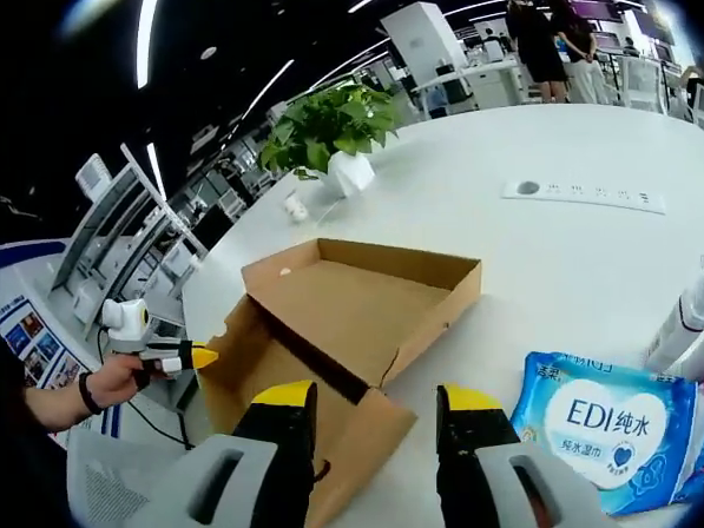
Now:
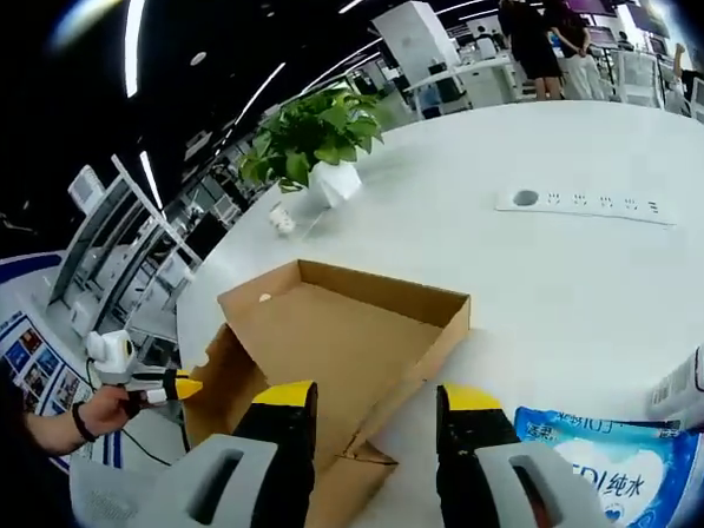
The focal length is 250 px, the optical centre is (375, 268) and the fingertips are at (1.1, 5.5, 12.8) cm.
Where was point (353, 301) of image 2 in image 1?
[370, 272]
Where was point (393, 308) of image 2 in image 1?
[408, 276]
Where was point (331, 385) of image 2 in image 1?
[349, 349]
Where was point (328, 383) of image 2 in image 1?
[346, 348]
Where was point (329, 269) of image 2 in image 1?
[350, 245]
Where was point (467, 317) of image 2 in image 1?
[480, 278]
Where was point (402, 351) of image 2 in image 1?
[417, 312]
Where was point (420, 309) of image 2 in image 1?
[434, 275]
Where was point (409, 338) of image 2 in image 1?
[424, 301]
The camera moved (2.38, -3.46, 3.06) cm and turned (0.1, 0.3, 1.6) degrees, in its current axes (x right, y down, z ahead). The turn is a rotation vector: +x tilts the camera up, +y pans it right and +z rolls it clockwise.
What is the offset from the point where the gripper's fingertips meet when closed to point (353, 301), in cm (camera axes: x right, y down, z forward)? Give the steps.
Same point in image 1: (370, 272)
Lens distortion: small
Without the rotation = (370, 272) rotated by (-0.1, -0.3, -1.6) degrees = (369, 273)
Shift in y = 273 - 301 = -28 px
Pixels from centre = 273 - 268 = 5 px
Depth = (focal length · move down - pixels from centre · move ahead) / shift = (250 · (-3.46) - 5 · 3.06) / (-28) = (-865 - 15.3) / (-28) = -880.3 / (-28) = 31.4 cm
Right of the camera = (x - centre x) · depth / focal length = (353 - 375) · 31.4 / 250 = -2.8 cm
Down from the camera = (y - centre y) · depth / focal length = (301 - 268) · 31.4 / 250 = 4.1 cm
From the fingertips = (right, down, depth) - fingertips = (-2.8, 4.1, 31.4) - (1.1, 5.5, 12.8) = (-3.9, -1.4, 18.6) cm
Would the fingertips close on that exact spot? no
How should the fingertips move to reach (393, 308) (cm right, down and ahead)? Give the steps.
Same point in image 1: (408, 276)
Lens distortion: small
Without the rotation = (408, 276) rotated by (-0.1, -0.3, -1.6) degrees = (407, 276)
Shift in y = 276 - 308 = -32 px
Pixels from centre = 276 - 268 = 8 px
Depth = (focal length · move down - pixels from centre · move ahead) / shift = (250 · (-3.46) - 8 · 3.06) / (-32) = (-865 - 24.48) / (-32) = -889.48 / (-32) = 27.8 cm
Right of the camera = (x - centre x) · depth / focal length = (393 - 375) · 27.8 / 250 = 2.0 cm
Down from the camera = (y - centre y) · depth / focal length = (308 - 268) · 27.8 / 250 = 4.4 cm
From the fingertips = (right, down, depth) - fingertips = (2.0, 4.4, 27.8) - (1.1, 5.5, 12.8) = (0.9, -1.1, 15.0) cm
Would the fingertips close on that exact spot? no
